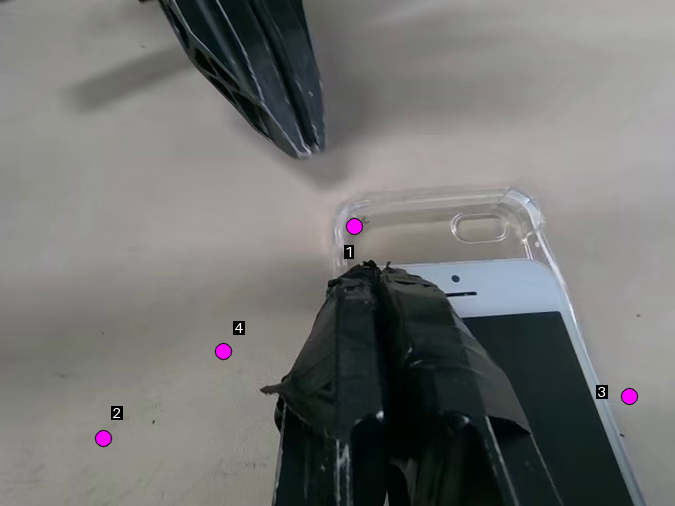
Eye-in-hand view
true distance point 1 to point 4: 0.047 meters.
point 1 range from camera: 0.115 meters.
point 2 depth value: 0.092 meters.
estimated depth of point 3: 0.099 meters.
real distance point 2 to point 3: 0.123 meters.
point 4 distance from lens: 0.100 meters.
